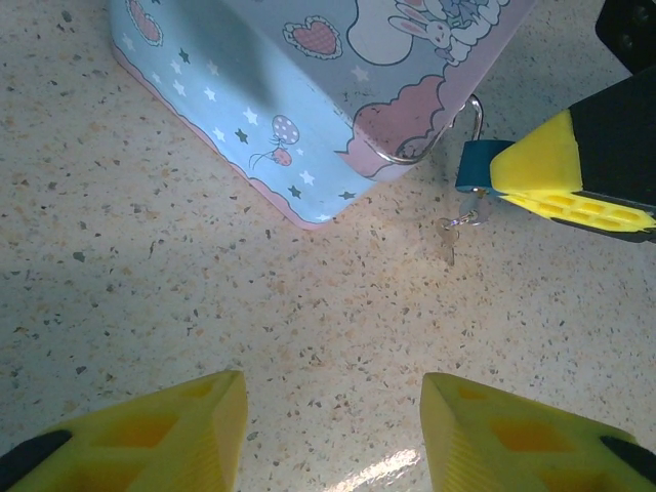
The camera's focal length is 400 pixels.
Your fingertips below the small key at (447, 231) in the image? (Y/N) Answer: Y.
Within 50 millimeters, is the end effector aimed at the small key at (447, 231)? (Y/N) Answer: N
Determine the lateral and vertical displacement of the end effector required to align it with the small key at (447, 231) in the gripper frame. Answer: The gripper should go 2.5 inches to the right and 0.9 inches down.
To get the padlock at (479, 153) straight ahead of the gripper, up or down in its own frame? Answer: In the end effector's frame, the vertical direction toward the padlock at (479, 153) is up.
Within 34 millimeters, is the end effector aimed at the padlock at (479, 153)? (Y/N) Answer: N
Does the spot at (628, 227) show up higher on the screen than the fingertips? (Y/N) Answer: Y.
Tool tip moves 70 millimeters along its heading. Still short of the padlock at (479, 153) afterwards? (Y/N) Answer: Y
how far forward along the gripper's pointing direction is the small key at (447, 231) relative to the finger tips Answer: Looks like 5.4 inches.
